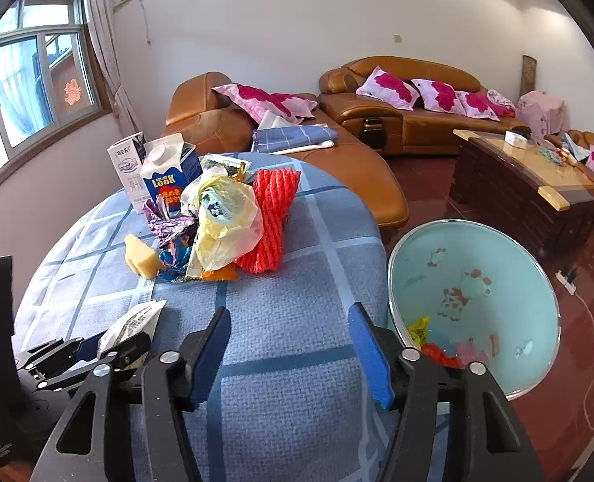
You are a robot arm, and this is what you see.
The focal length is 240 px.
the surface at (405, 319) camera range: 35.3cm
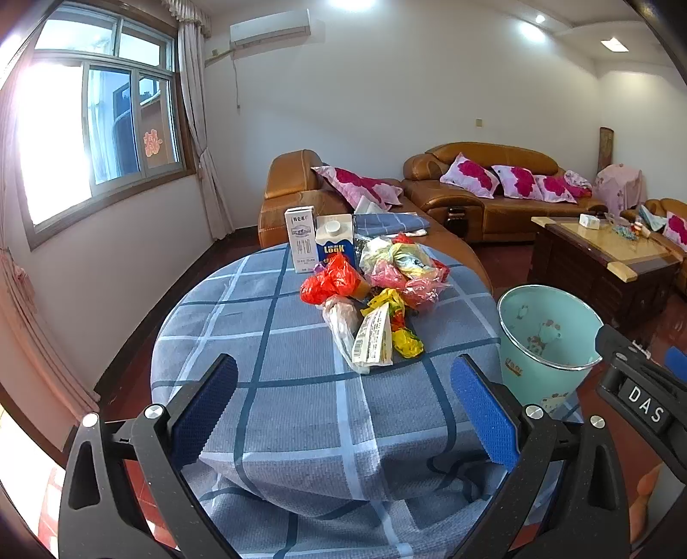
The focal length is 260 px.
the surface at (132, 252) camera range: 128.3cm
